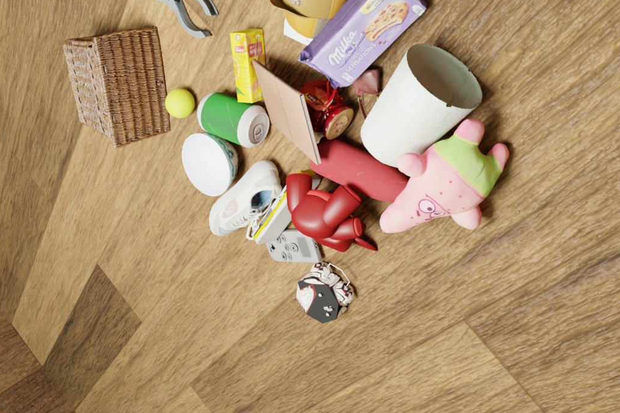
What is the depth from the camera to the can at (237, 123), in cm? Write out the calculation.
Edge pixels: (197, 107), (268, 131)
Actual span parallel to the image plane ~ 15.6 cm
Span in the image = sqrt((268 - 197)**2 + (131 - 107)**2) = 75 px
Focal length ~ 560 px
Distance = focal length * actual span / span in the image = 560 * 15.6 / 75 = 116.5 cm
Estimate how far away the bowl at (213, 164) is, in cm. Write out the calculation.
Edge pixels: (210, 134), (210, 196)
Actual span parallel to the image plane ~ 13.8 cm
Span in the image = 196 - 134 = 62 px
Distance = focal length * actual span / span in the image = 560 * 13.8 / 62 = 124.6 cm
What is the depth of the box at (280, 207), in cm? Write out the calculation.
Edge pixels: (312, 170), (256, 243)
Actual span parallel to the image plane ~ 19.1 cm
Span in the image = sqrt((312 - 256)**2 + (243 - 170)**2) = 92 px
Distance = focal length * actual span / span in the image = 560 * 19.1 / 92 = 116.3 cm
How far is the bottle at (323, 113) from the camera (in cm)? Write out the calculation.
Edge pixels: (304, 84), (343, 132)
Actual span parallel to the image plane ~ 11.2 cm
Span in the image = sqrt((343 - 304)**2 + (132 - 84)**2) = 62 px
Distance = focal length * actual span / span in the image = 560 * 11.2 / 62 = 101.2 cm
